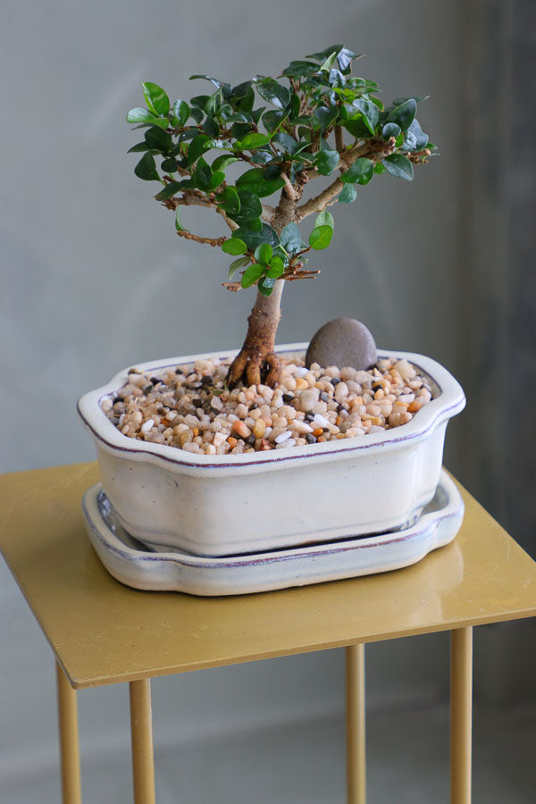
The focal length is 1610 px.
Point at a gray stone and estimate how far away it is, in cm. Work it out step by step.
Position in the image: (342, 345)
Endpoints: (309, 345), (375, 345)
Size in pixels = 375 - 309 = 66 px
Physical size ≈ 3.9 cm
Distance from the camera = focal length × physical size / size in pixels = 1610 × 3.9 / 66 = 95.1 cm
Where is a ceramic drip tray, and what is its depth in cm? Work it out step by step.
Position in the image: (270, 562)
Endpoints: (104, 562), (455, 535)
Size in pixels = √((455 - 104)² + (562 - 535)²) = 352 px
Physical size ≈ 18.6 cm
Distance from the camera = focal length × physical size / size in pixels = 1610 × 18.6 / 352 = 85.1 cm
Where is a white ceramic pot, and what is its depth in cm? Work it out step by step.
Position in the image: (272, 478)
Endpoints: (104, 489), (439, 464)
Size in pixels = √((439 - 104)² + (489 - 464)²) = 336 px
Physical size ≈ 17.6 cm
Distance from the camera = focal length × physical size / size in pixels = 1610 × 17.6 / 336 = 84.3 cm
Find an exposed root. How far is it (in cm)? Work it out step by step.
Position in the image: (254, 368)
Endpoints: (229, 370), (279, 366)
Size in pixels = √((279 - 229)² + (370 - 366)²) = 50 px
Physical size ≈ 2.9 cm
Distance from the camera = focal length × physical size / size in pixels = 1610 × 2.9 / 50 = 93.4 cm
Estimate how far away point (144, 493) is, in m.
0.845
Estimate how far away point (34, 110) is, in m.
1.227
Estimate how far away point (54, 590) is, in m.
0.856
